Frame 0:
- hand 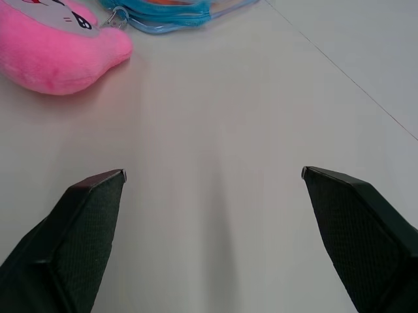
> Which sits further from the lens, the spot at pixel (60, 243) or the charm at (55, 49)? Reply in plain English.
The charm at (55, 49) is more distant.
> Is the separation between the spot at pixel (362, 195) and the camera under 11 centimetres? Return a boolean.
true
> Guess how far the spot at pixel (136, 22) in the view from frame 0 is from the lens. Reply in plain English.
The camera is 24.8 centimetres from the spot at pixel (136, 22) in the view from frame 0.
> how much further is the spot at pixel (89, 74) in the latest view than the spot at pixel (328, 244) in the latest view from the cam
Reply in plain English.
The gap is 9.3 centimetres.
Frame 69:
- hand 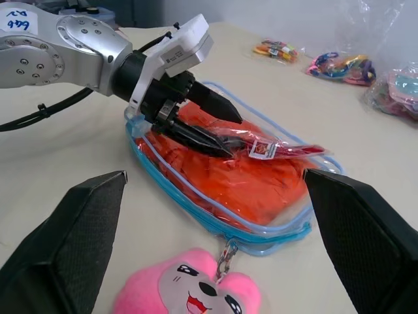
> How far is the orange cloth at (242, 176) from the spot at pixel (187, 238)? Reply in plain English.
Roughly 9.0 centimetres in a straight line.
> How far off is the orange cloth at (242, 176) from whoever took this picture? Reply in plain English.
Close to 28.7 centimetres.
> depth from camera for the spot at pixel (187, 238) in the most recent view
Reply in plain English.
Close to 24.8 centimetres.
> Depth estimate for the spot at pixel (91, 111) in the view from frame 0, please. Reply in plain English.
19.9 centimetres.
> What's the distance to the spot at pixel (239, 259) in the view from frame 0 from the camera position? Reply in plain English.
That's 16.2 centimetres.
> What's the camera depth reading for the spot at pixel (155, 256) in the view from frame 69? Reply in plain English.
It's roughly 23.2 centimetres from the lens.
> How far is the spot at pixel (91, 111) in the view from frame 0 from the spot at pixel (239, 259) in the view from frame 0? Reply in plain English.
Around 15.3 centimetres, point to point.
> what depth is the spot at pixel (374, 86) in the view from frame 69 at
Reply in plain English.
Estimated at 56.3 centimetres.
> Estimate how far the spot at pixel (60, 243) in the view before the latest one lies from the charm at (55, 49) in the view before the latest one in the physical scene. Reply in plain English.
Approximately 14.5 centimetres.
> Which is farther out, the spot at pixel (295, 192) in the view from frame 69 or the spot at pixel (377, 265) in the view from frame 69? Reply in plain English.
The spot at pixel (295, 192) in the view from frame 69 lies farther out.
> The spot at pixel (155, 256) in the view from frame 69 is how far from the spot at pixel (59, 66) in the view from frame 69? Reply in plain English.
Best guess: 19.4 centimetres.
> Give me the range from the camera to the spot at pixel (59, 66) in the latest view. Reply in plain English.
The depth is 23.5 centimetres.
